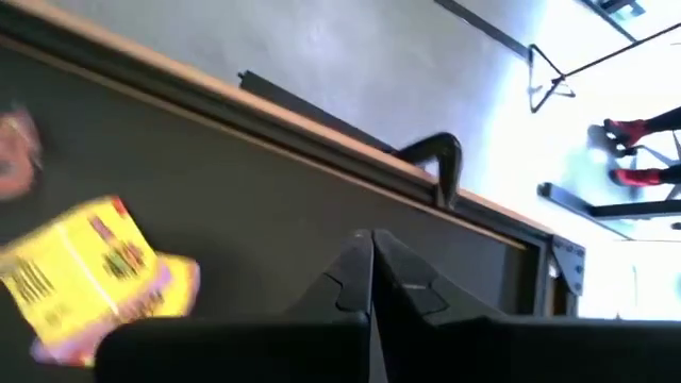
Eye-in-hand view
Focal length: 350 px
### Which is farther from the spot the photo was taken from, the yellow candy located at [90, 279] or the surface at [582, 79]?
The surface at [582, 79] is further away.

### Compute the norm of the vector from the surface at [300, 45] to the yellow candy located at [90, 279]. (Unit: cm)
Somewhere around 114.7 cm.

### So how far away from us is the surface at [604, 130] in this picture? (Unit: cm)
It's about 194.2 cm away.

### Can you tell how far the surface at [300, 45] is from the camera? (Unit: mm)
Around 1214 mm.

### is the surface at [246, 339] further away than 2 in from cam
no

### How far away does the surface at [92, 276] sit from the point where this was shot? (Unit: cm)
I'd say 22.1 cm.

